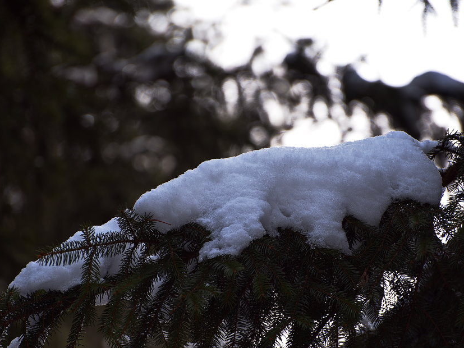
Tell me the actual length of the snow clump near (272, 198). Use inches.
16.5 in

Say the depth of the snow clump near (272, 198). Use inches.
20.8 in

